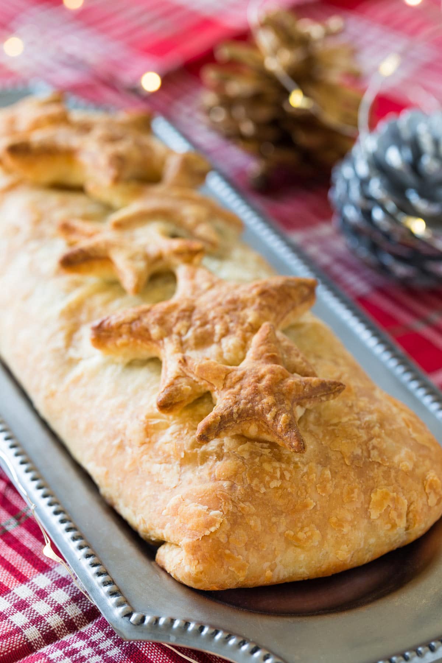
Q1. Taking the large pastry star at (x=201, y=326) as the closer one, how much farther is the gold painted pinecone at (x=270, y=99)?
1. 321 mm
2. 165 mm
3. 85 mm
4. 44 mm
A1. 2

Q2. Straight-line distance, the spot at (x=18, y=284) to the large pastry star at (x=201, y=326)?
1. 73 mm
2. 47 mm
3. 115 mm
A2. 1

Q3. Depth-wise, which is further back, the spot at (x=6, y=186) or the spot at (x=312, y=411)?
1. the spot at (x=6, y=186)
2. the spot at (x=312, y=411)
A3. 1

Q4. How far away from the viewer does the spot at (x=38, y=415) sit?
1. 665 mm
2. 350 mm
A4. 2

